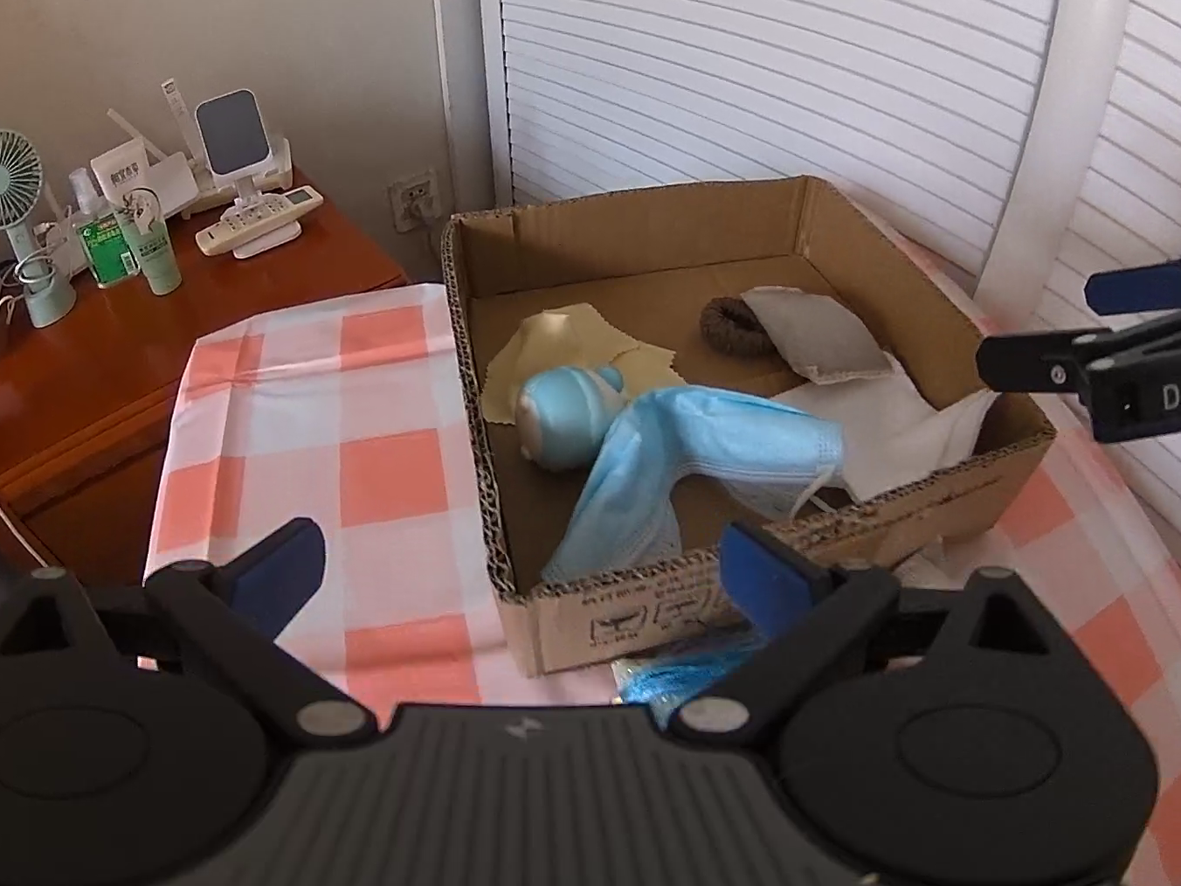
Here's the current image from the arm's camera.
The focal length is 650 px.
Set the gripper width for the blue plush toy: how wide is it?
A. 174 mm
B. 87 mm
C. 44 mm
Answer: C.
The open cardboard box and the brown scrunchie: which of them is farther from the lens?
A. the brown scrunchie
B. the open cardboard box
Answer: A.
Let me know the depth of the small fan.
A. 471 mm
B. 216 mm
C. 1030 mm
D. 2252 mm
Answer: A.
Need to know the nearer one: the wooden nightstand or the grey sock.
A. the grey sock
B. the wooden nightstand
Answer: A.
